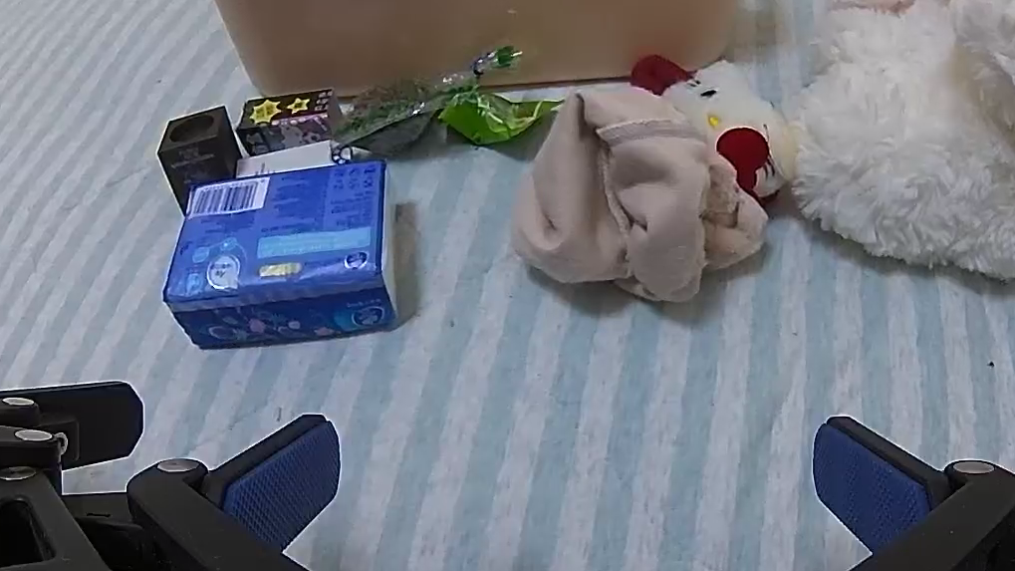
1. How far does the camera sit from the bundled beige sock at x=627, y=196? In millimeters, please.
Around 262 mm.
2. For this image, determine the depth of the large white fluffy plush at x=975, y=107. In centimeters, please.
It's roughly 26.0 cm from the lens.
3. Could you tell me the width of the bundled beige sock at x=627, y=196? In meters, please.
It's about 0.066 m across.
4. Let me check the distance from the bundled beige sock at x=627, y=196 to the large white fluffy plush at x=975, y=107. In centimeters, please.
14.3 cm
